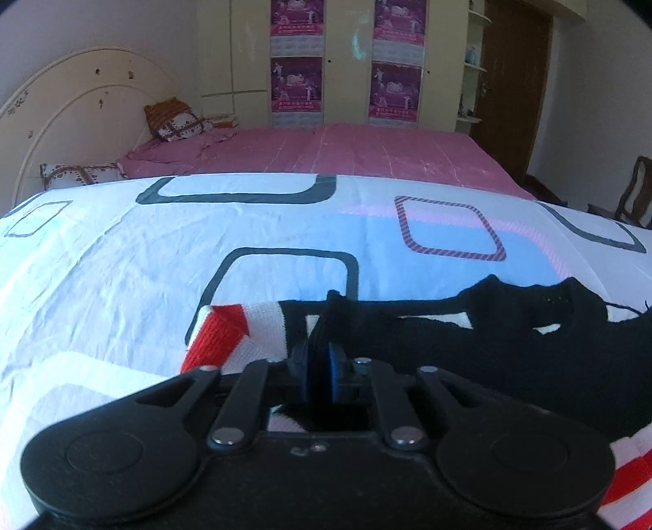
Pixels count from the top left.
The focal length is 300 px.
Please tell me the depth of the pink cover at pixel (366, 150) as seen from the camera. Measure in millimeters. 1185 mm
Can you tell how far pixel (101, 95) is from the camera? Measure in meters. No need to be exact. 0.90 m
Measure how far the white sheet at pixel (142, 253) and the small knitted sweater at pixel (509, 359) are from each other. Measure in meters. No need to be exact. 0.29 m
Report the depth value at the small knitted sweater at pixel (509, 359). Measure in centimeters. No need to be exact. 16 cm
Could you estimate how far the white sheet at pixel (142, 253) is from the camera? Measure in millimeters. 234 mm
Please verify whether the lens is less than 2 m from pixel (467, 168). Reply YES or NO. YES
